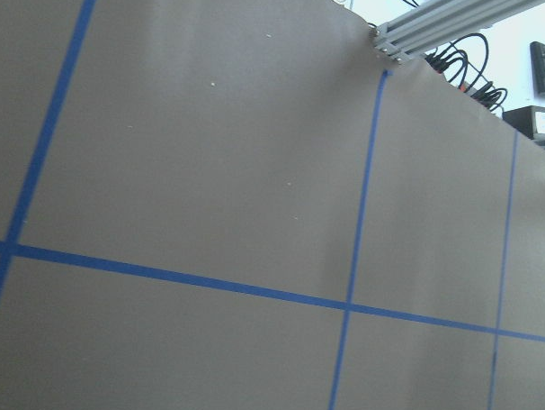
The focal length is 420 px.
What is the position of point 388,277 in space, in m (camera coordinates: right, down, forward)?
(0.171, 0.107, 0.613)

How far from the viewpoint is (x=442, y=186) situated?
700 millimetres

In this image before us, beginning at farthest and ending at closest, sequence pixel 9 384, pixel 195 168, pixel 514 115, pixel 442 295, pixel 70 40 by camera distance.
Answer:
pixel 514 115 → pixel 442 295 → pixel 195 168 → pixel 70 40 → pixel 9 384

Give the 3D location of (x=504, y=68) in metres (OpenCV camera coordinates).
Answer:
(0.581, -0.343, 1.052)

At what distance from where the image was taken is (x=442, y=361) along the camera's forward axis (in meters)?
0.673

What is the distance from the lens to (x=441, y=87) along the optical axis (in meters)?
0.716

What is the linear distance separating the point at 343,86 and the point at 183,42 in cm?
23.5

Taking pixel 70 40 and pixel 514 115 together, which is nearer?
pixel 70 40

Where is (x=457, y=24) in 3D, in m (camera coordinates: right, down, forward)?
(0.235, -0.229, 0.533)

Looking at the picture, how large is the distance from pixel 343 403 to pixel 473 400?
1.023 feet

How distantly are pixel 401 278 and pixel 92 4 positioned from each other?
0.528 metres

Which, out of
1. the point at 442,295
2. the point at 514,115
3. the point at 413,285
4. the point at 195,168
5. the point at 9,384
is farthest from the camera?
the point at 514,115

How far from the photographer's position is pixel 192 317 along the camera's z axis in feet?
1.436

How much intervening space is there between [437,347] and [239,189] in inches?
16.96

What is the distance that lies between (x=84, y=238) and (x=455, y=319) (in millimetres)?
597

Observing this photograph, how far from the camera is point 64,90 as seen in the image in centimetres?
38.2

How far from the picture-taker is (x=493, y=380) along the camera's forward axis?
755 millimetres

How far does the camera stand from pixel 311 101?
0.550m

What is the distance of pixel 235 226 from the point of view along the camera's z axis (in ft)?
1.554

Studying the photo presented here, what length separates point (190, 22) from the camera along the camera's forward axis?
45.8 centimetres

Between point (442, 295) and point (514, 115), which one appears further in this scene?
point (514, 115)

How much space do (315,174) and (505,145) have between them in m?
0.500
